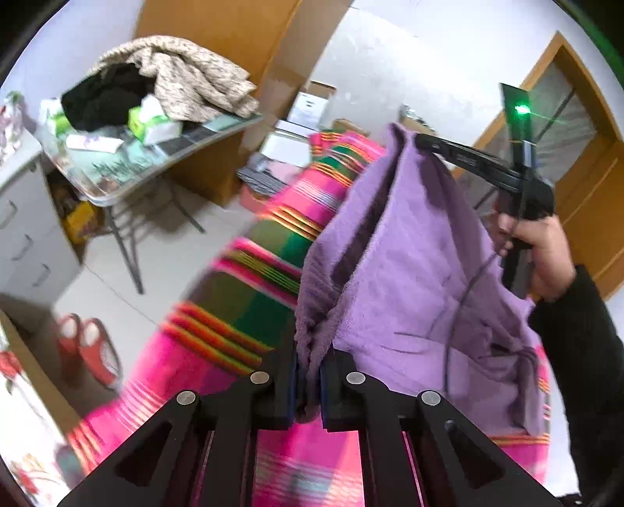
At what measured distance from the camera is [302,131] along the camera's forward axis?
1.08 m

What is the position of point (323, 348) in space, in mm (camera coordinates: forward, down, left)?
(96, 33, -5)

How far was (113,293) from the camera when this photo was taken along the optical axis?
0.69 meters

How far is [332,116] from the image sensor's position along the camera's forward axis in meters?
1.14

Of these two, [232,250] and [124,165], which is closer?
[232,250]

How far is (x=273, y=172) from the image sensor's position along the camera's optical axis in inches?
42.38

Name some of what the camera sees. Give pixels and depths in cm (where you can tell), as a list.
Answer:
- plaid blanket [250, 296]: 18.0 cm
- purple garment [410, 273]

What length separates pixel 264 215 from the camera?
238 millimetres

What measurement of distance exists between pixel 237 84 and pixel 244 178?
0.54 metres

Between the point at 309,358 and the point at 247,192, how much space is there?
45.05 inches

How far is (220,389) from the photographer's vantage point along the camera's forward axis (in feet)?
0.44

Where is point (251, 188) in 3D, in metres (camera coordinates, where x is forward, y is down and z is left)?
(1.085, -0.385, 0.285)

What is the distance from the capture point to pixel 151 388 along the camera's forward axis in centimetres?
11.2

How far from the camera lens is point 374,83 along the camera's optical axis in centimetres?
94.7

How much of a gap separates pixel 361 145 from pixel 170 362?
50.8cm

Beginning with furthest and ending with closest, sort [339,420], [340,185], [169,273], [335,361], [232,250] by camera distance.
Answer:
[169,273]
[340,185]
[232,250]
[335,361]
[339,420]

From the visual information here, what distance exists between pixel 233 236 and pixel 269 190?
0.881ft

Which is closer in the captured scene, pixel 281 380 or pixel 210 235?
pixel 281 380
